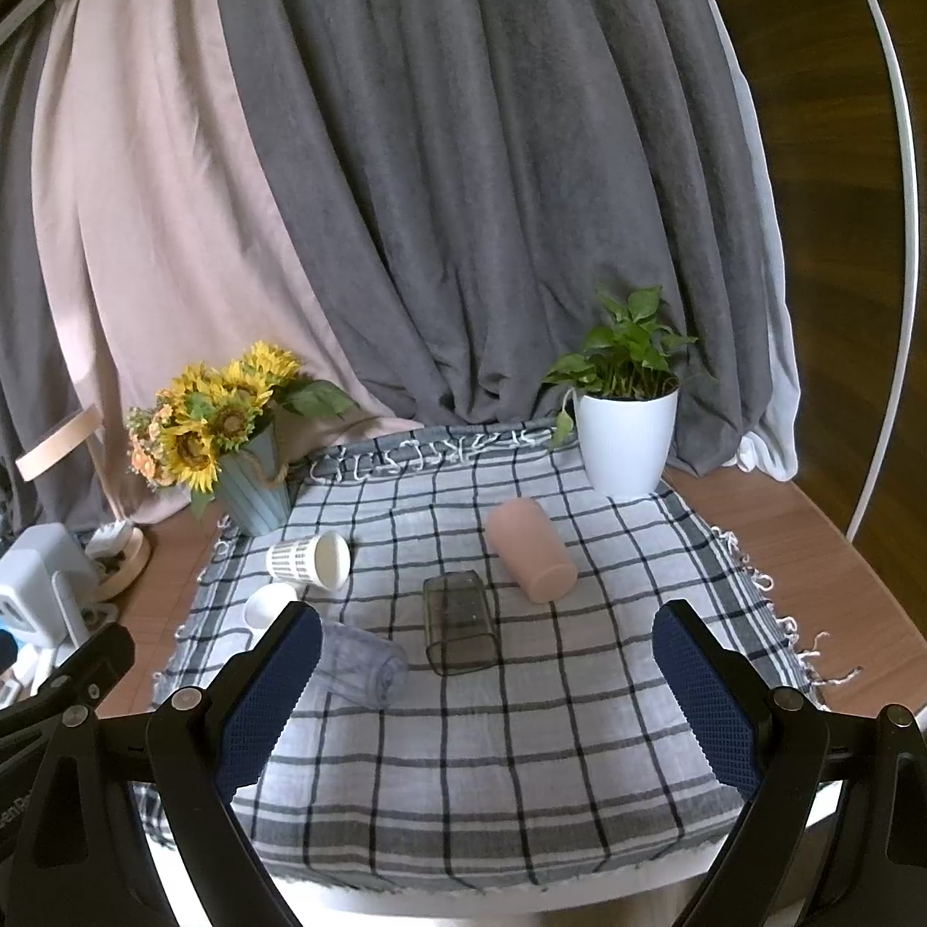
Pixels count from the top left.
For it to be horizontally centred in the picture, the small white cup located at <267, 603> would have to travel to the right.
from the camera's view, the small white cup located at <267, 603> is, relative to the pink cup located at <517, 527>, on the left.
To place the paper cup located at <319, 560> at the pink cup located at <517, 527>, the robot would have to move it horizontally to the right in the image.
